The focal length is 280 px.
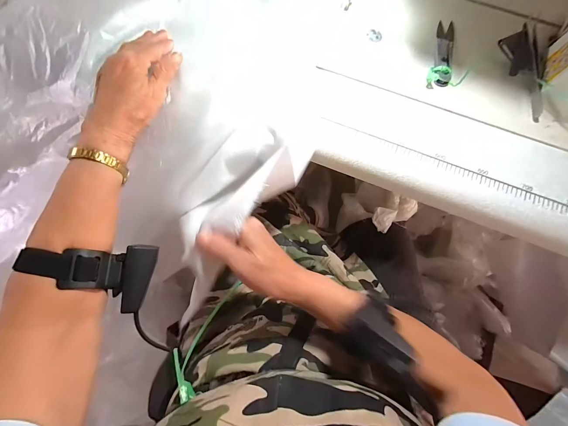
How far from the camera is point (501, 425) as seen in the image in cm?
20.8

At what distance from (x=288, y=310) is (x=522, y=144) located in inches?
13.58

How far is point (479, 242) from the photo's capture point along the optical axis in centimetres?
77.4

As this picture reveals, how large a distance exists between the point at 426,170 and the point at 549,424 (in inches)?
21.31

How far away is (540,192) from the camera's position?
11.97 inches

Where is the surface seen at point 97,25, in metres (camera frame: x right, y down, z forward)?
(-0.230, -0.232, 0.340)

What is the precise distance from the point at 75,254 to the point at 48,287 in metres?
0.031

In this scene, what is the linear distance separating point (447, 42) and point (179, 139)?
0.357m

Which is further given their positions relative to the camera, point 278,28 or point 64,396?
point 278,28

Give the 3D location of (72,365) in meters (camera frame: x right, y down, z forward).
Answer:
(-0.169, 0.121, 0.220)

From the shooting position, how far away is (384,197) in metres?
0.496

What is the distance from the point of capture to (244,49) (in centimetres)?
34.8

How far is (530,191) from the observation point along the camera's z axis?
305 mm

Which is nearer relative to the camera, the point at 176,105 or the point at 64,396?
the point at 64,396

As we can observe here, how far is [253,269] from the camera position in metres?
0.268

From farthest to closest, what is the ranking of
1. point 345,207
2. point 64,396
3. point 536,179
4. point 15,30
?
1. point 345,207
2. point 15,30
3. point 536,179
4. point 64,396

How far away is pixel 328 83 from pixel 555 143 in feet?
0.896

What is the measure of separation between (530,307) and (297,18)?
703mm

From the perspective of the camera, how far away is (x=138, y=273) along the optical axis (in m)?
0.289

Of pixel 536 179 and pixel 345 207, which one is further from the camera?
pixel 345 207

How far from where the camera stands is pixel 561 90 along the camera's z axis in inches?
11.77

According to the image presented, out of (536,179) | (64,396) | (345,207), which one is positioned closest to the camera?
(64,396)

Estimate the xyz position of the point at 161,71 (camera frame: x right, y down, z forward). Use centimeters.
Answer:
(-13.8, -15.9, 31.1)
